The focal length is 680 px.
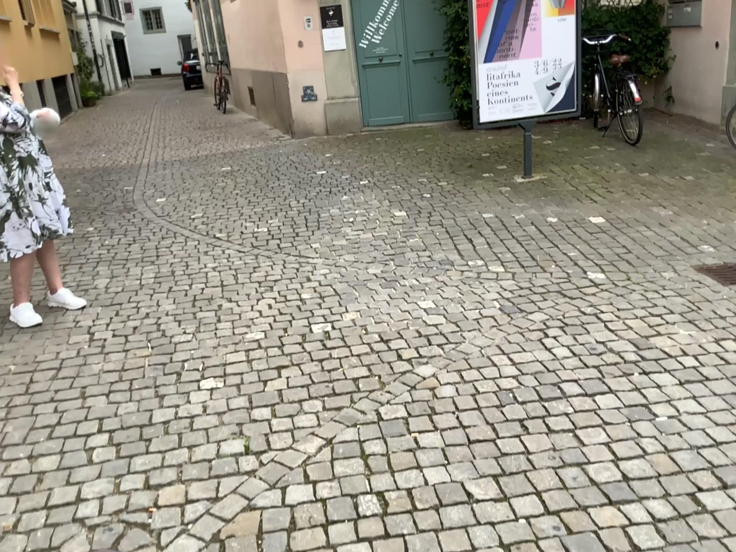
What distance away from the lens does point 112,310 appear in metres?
4.03

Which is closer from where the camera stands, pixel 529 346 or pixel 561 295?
pixel 529 346

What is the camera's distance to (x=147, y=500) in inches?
92.1

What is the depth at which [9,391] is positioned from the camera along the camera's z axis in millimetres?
3146

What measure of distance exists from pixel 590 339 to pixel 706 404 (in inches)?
27.3

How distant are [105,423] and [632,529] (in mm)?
2046

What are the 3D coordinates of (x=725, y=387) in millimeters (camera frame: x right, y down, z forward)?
(1506, 473, 2850)

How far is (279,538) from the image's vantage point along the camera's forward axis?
2.13 metres

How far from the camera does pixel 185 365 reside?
330 cm

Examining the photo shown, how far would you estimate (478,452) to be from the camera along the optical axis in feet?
8.25

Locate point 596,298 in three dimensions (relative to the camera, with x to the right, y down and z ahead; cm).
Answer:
(130, 13, 386)

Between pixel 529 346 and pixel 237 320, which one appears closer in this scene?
pixel 529 346

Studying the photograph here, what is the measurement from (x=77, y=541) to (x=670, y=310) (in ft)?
9.90

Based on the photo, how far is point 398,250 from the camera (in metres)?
4.89

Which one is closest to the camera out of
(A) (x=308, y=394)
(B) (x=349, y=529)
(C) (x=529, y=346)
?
(B) (x=349, y=529)

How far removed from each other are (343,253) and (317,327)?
1.31 meters

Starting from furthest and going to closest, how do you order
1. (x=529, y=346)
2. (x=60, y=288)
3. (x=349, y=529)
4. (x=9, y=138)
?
(x=60, y=288) > (x=9, y=138) > (x=529, y=346) > (x=349, y=529)

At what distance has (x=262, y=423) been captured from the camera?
9.12 feet

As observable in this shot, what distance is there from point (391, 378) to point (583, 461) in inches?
38.0

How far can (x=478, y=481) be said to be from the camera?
2351mm

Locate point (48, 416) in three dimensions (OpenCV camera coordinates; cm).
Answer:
(-136, 60, 290)

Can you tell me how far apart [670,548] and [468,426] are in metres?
0.86

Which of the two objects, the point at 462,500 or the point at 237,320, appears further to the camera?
the point at 237,320
